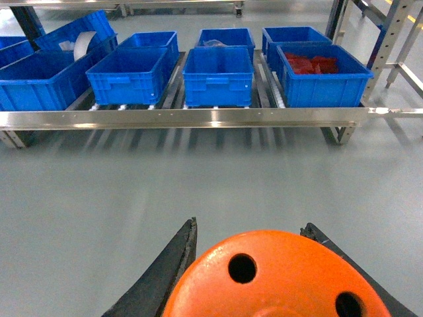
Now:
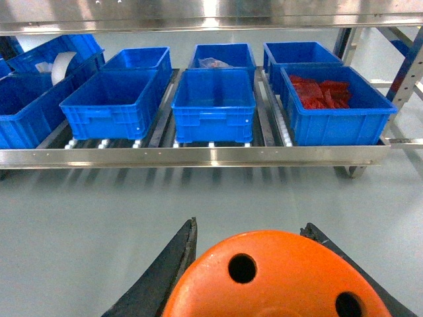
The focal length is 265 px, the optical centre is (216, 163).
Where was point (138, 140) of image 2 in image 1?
[152, 105]
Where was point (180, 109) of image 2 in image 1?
[190, 75]
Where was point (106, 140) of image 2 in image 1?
[124, 106]
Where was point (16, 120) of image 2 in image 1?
[50, 84]
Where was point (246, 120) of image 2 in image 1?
[246, 85]
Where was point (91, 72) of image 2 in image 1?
[106, 53]
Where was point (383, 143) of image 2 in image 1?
[363, 106]
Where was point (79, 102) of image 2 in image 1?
[100, 72]
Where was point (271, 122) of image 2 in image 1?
[268, 92]
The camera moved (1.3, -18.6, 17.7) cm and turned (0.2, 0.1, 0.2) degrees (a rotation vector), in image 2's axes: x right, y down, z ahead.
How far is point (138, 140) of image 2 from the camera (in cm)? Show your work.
Match in image 1: (152, 105)
Lens distortion: small
Without the rotation = (152, 105) rotated by (-0.2, -0.1, -0.2) degrees = (151, 106)
Parallax in y = 106 - 140 = -34 px
Pixels from centre = 106 - 163 = -57 px
Depth = (focal length · move down - pixels from centre · move ahead) / parallax = (265 · (-18.6) - (-57) · 17.7) / (-34) = (-4929 - (-1008.9)) / (-34) = -3920.1 / (-34) = 115.3 cm
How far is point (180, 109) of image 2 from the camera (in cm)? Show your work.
Match in image 1: (190, 75)
Lens distortion: small
Without the rotation = (190, 75) rotated by (-0.2, -0.1, -0.2) degrees = (189, 76)
Parallax in y = 76 - 109 = -33 px
Pixels from centre = 76 - 163 = -87 px
Depth = (focal length · move down - pixels from centre · move ahead) / parallax = (265 · (-18.6) - (-87) · 17.7) / (-33) = (-4929 - (-1539.9)) / (-33) = -3389.1 / (-33) = 102.7 cm
